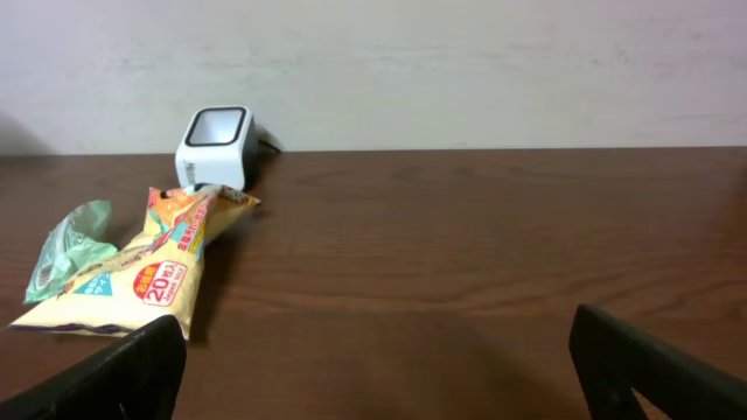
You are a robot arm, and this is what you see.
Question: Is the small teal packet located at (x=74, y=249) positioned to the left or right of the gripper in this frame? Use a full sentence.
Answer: Relative to my fingers, the small teal packet located at (x=74, y=249) is on my left.

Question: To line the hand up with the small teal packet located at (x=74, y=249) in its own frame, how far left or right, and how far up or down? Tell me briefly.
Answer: Shift 273 millimetres left and 106 millimetres down.

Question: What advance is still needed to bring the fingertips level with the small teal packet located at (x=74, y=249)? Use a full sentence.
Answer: Projected onto the approach axis, the distance from the fingertips to the small teal packet located at (x=74, y=249) comes to 224 millimetres.

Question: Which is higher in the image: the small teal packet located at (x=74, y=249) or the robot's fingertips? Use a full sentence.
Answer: In the image, the small teal packet located at (x=74, y=249) appears higher than the robot's fingertips.

